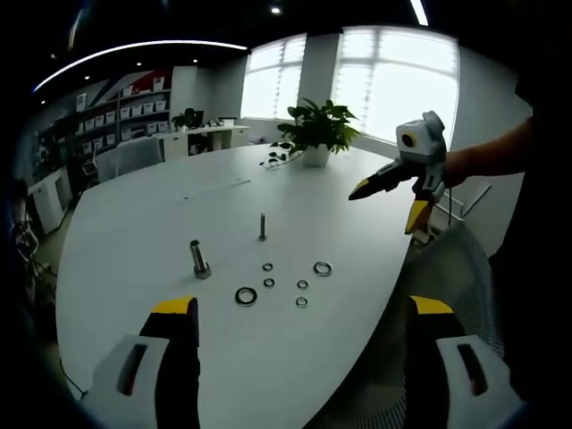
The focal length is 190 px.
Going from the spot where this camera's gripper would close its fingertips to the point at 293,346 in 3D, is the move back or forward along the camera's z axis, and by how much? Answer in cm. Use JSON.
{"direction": "forward", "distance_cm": 8.7}

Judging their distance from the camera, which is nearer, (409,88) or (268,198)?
(268,198)

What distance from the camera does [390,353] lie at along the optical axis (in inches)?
7.03

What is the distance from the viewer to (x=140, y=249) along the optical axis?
297 mm

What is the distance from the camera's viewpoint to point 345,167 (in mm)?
1036

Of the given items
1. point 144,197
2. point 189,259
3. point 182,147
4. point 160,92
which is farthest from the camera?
point 160,92

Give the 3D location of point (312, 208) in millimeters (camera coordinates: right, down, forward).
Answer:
(46, -29, 538)

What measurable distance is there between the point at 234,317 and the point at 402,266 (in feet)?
1.150

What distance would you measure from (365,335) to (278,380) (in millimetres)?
136

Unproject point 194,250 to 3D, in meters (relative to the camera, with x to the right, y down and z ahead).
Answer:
(-0.153, 0.048, 0.252)

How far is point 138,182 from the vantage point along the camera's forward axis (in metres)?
0.590

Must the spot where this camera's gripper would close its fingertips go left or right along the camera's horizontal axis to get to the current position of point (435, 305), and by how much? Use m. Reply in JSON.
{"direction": "right", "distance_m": 0.078}

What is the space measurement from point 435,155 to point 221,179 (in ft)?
2.210

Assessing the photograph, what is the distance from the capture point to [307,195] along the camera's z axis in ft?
2.033

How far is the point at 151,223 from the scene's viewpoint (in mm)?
378

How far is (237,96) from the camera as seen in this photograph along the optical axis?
3476 millimetres

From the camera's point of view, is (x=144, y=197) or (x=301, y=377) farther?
(x=144, y=197)

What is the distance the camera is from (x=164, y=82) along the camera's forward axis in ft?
8.976

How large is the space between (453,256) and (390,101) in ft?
7.924

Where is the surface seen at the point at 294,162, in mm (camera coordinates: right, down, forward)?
(-10, -307, 994)

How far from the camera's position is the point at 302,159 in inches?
38.00

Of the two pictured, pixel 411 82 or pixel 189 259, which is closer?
pixel 189 259

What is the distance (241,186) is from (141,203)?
358mm

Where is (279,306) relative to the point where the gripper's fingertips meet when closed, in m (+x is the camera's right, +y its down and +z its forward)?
(-0.029, 0.070, 0.142)

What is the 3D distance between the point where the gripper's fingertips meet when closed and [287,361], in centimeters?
13.5

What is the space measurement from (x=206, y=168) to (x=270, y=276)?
0.683m

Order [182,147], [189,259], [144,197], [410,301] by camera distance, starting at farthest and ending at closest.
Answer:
[182,147], [144,197], [189,259], [410,301]
